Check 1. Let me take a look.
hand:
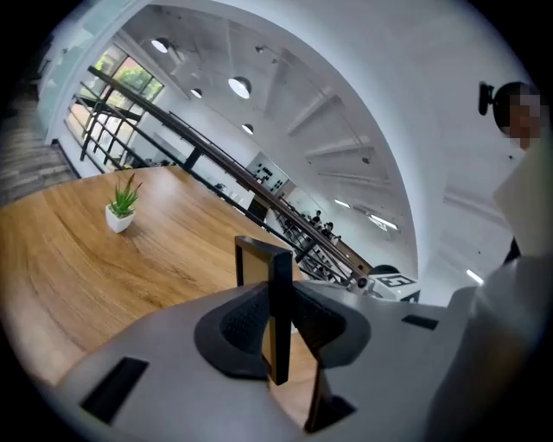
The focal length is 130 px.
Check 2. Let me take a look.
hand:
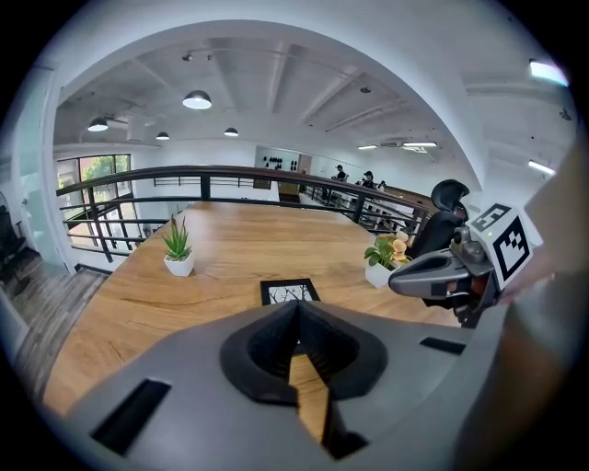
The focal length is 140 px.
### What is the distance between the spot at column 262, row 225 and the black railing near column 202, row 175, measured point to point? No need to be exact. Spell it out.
sixty-four centimetres

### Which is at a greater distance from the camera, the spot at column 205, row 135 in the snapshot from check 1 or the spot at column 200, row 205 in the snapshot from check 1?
the spot at column 205, row 135 in the snapshot from check 1

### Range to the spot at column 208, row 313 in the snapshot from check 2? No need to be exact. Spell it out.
twenty centimetres

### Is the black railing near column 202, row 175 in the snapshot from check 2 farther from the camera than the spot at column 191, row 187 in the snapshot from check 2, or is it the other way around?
the spot at column 191, row 187 in the snapshot from check 2

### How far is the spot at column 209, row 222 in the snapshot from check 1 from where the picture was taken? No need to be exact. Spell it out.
fifty centimetres

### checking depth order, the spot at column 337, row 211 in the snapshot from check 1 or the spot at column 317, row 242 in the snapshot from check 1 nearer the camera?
the spot at column 317, row 242 in the snapshot from check 1

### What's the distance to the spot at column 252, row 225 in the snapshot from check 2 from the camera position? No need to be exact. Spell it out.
fifty-five centimetres

